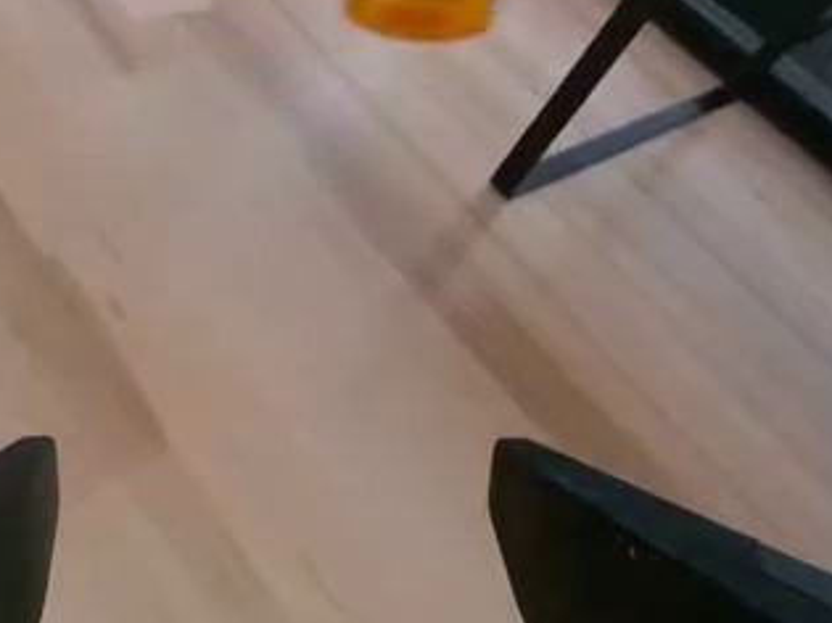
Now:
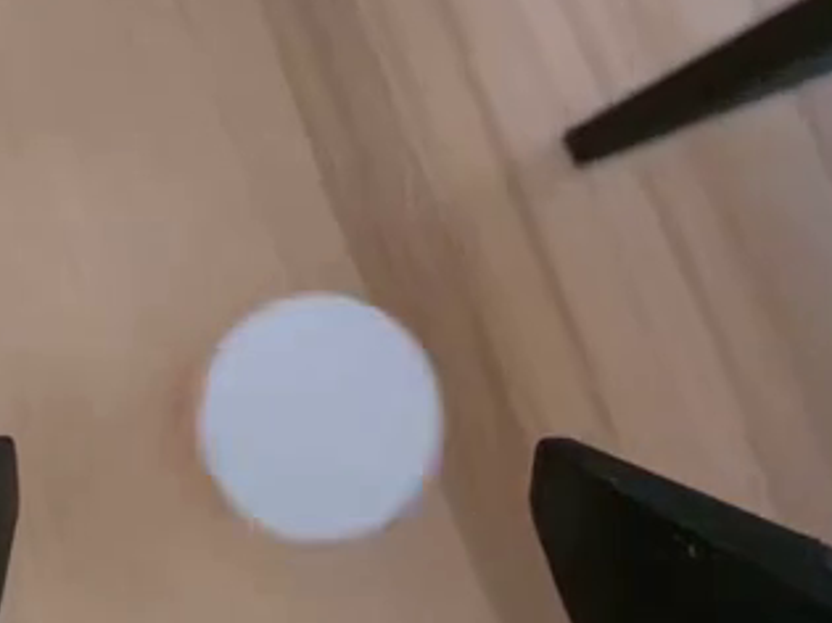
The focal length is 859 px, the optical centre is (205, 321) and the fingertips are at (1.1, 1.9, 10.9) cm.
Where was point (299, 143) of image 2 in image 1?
[327, 197]
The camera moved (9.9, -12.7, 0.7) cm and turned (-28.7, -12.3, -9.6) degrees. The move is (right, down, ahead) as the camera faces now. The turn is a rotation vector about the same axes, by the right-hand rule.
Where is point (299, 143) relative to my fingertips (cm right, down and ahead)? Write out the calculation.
Match in image 1: (327, 197)
Lens distortion: small
Corrected for the turn = (327, 197) rotated by (28.7, 12.3, 9.6) degrees = (652, -301)
Disparity in y = -301 - 143 = -444 px
Pixels from centre = -301 - 321 = -622 px
Depth = (focal length · move down - pixels from centre · move ahead) / disparity = (859 · (-12.7) - (-622) · 0.7) / (-444) = (-10909.3 - (-435.4)) / (-444) = -10473.9 / (-444) = 23.6 cm
Right of the camera = (x - centre x) · depth / focal length = (299 - 205) · 23.6 / 859 = 2.6 cm
Down from the camera = (y - centre y) · depth / focal length = (143 - 321) · 23.6 / 859 = -4.9 cm
From the fingertips = (right, down, depth) - fingertips = (2.6, -4.9, 23.6) - (1.1, 1.9, 10.9) = (1.5, -6.8, 12.7) cm
Between the fingers? no
